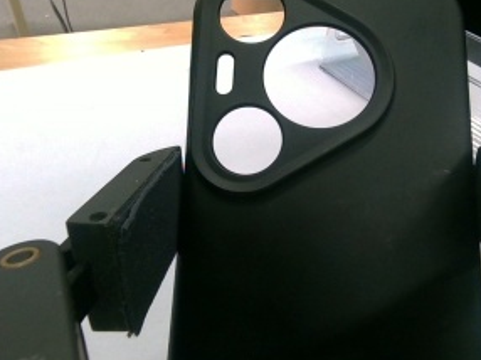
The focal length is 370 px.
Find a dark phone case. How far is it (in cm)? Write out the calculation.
Location: (330, 276)
Edges: (185, 166), (471, 166)
Size in the image = 471 - 185 = 286 px
True size ≈ 7.1 cm
Depth = focal length * true size / size in the image = 370 * 7.1 / 286 = 9.2 cm
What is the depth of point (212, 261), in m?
0.088
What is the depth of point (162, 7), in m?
1.608
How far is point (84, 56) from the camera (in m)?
0.382
